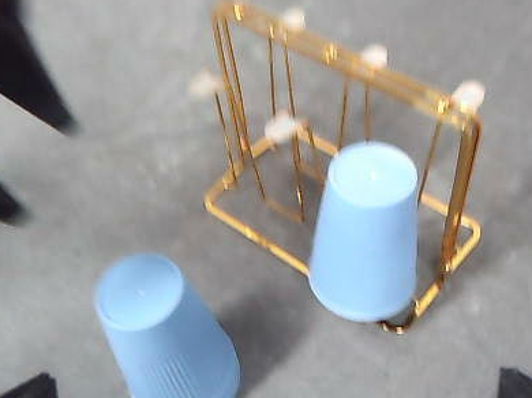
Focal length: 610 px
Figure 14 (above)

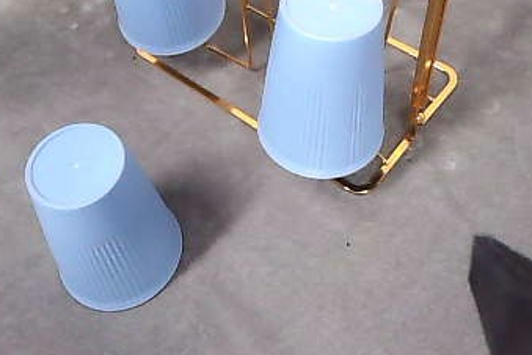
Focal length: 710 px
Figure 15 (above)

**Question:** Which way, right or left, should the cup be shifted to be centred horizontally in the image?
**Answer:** Right

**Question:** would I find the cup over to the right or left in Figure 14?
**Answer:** Left

